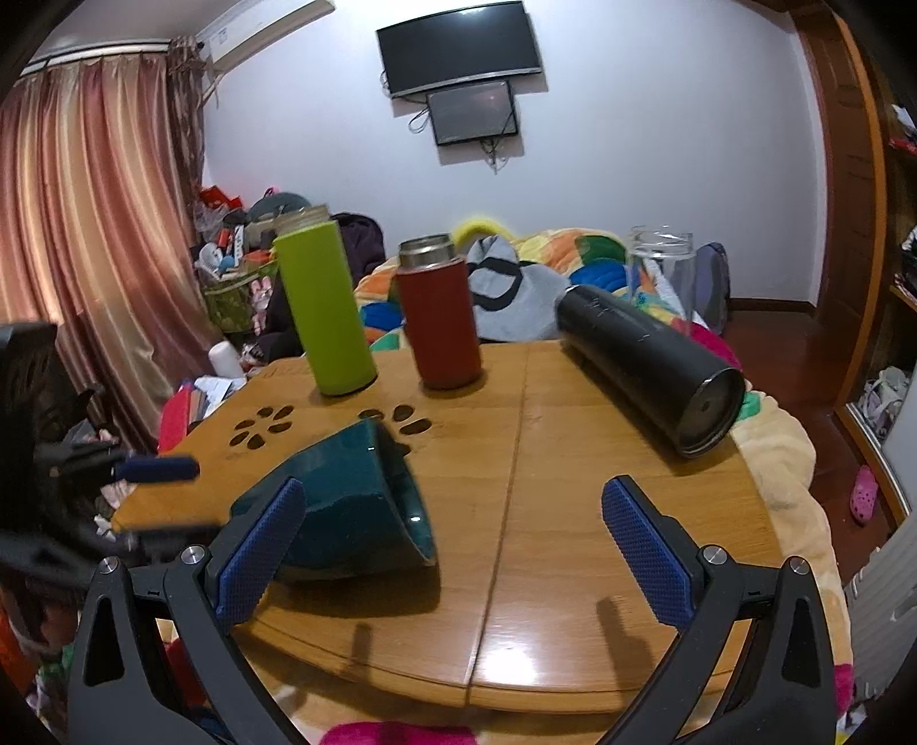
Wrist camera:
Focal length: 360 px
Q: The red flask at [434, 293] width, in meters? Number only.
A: 0.055
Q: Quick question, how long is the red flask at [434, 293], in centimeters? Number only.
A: 13.0
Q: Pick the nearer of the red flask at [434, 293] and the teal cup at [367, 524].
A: teal cup
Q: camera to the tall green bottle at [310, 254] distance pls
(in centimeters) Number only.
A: 27.7
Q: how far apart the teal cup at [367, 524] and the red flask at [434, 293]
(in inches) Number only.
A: 7.6
